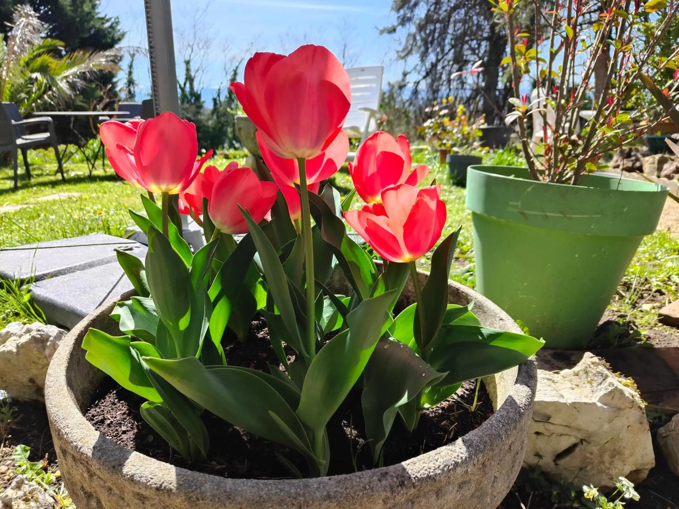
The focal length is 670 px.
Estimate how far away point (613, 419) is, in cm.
91.4
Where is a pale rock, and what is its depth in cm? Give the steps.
Position in the image: (589, 425)
Edges: (538, 370), (641, 480)
Apparent span = sqrt((641 - 538)^2 + (480 - 370)^2) = 151 px
Real span ≈ 20.9 cm
Distance from the camera = focal length * real span / apparent span = 670 * 20.9 / 151 = 92.7 cm
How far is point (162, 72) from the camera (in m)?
1.294
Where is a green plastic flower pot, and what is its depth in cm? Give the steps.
Position in the image: (556, 246)
Edges: (476, 260), (655, 227)
Apparent span = sqrt((655 - 476)^2 + (260 - 227)^2) = 182 px
Real span ≈ 32.3 cm
Distance from the camera = focal length * real span / apparent span = 670 * 32.3 / 182 = 118.9 cm
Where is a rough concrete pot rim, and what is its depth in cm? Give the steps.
Position in the image: (279, 490)
Edges: (58, 432), (510, 436)
Apparent span = sqrt((510 - 58)^2 + (436 - 432)^2) = 452 px
Real span ≈ 36.8 cm
Distance from the camera = focal length * real span / apparent span = 670 * 36.8 / 452 = 54.5 cm
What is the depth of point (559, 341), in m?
1.245
